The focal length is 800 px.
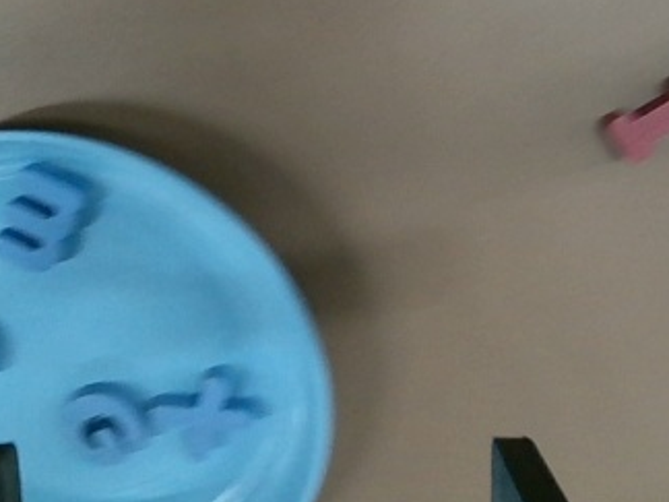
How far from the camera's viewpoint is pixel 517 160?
0.881ft

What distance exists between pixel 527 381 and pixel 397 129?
106 mm

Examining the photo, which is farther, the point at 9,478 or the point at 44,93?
the point at 44,93

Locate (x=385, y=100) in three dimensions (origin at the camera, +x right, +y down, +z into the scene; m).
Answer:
(0.017, -0.050, 0.263)

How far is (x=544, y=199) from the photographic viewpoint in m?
0.273

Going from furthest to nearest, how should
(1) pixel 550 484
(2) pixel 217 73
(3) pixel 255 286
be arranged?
(3) pixel 255 286
(2) pixel 217 73
(1) pixel 550 484

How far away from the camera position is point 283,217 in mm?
282

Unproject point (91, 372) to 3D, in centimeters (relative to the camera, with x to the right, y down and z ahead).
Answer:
(-9.2, 4.5, 30.5)

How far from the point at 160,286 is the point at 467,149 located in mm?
119

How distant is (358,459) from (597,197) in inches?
5.30

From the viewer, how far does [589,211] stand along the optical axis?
27.4 cm

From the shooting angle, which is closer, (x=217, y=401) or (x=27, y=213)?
(x=27, y=213)

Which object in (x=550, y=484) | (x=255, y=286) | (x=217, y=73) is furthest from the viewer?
(x=255, y=286)

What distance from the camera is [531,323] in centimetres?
29.1

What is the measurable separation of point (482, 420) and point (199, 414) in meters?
0.105

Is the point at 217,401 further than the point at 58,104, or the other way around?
the point at 217,401

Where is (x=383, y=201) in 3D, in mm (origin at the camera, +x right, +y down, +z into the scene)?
(17, -17, 277)

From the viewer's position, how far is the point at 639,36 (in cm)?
25.1

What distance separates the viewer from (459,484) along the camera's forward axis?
31.9 centimetres

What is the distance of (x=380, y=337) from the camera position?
0.297 meters

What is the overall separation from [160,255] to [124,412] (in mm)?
63

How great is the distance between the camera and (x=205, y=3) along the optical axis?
0.835ft

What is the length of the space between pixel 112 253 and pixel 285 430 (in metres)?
0.091
